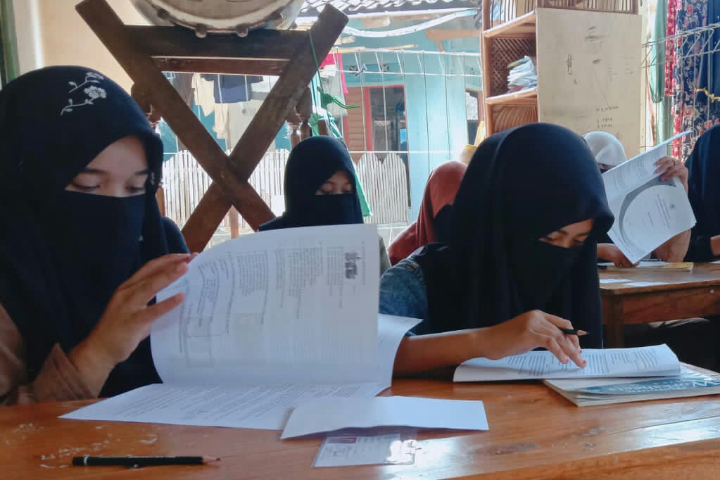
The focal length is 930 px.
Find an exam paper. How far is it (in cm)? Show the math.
Position in the image: (217, 402)
Edge pixels: (60, 417), (386, 386)
Span in pixels = sqrt((386 - 60)**2 + (417 - 386)**2) = 327 px
Physical span ~ 38.0 cm
Distance from the camera = focal length * physical span / span in pixels = 930 * 38.0 / 327 = 108.1 cm
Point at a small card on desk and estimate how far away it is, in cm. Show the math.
Position in the image: (367, 448)
Edge pixels: (316, 454), (417, 445)
Span in pixels = sqrt((417 - 316)**2 + (454 - 445)**2) = 101 px
Physical span ~ 10.3 cm
Distance from the camera = focal length * physical span / span in pixels = 930 * 10.3 / 101 = 94.8 cm
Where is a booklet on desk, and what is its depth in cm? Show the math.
Position in the image: (268, 333)
Edge pixels: (70, 418), (378, 278)
Span in pixels = sqrt((378 - 70)**2 + (418 - 278)**2) = 338 px
Physical span ~ 42.0 cm
Distance from the camera = focal length * physical span / span in pixels = 930 * 42.0 / 338 = 115.6 cm
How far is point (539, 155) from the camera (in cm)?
149.7
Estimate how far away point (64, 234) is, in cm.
132.4
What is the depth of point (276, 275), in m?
1.17
